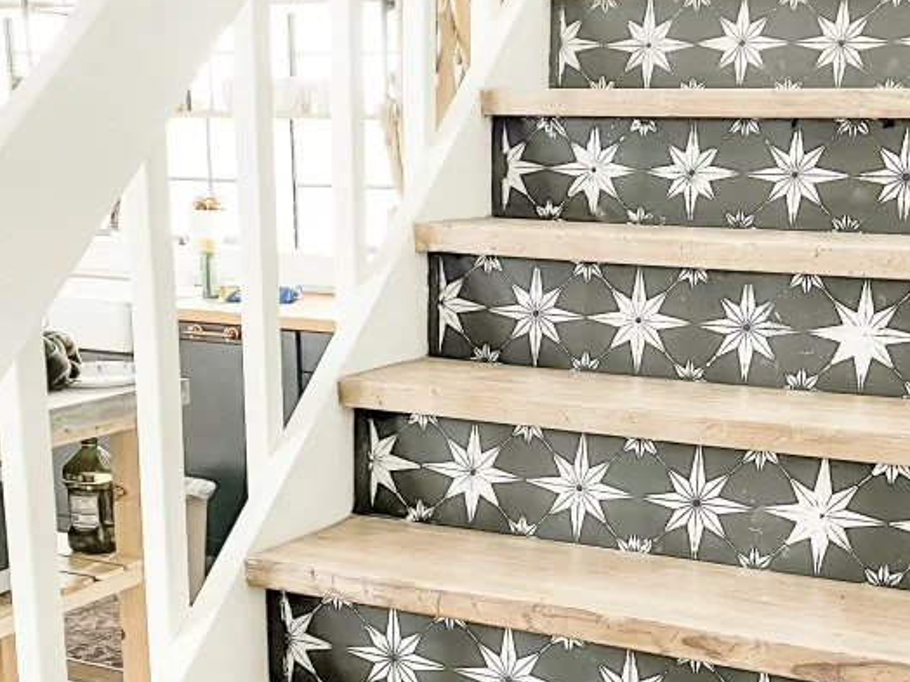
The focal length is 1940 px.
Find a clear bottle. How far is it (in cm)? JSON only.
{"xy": [89, 502], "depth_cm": 401.8}
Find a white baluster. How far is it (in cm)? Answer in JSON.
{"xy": [35, 604], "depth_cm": 204.0}
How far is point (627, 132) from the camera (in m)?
2.705
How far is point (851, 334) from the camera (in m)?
2.410
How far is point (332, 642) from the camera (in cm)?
234.5
